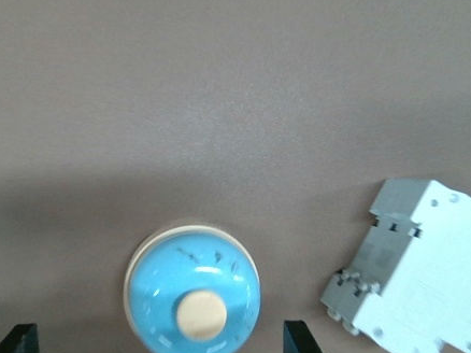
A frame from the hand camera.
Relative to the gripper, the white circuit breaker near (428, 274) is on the right.
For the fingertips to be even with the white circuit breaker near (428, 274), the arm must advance 1.8 cm.
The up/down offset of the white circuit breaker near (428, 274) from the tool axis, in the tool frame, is 1.5 cm up.
